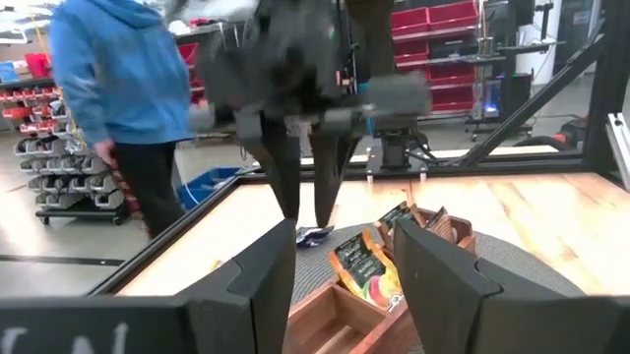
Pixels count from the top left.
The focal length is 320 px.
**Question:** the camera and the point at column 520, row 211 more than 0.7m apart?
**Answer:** nope

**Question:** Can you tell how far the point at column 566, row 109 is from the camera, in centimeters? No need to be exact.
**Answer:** Depth: 335cm.

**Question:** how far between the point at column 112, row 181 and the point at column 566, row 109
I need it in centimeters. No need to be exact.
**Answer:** I'd say 447cm.

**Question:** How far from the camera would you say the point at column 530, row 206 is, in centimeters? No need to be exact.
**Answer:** Maybe 50cm.

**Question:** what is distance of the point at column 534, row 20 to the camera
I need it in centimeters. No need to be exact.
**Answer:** The point at column 534, row 20 sits about 346cm away.

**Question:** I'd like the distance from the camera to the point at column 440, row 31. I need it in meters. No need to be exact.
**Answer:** Its depth is about 3.70m.

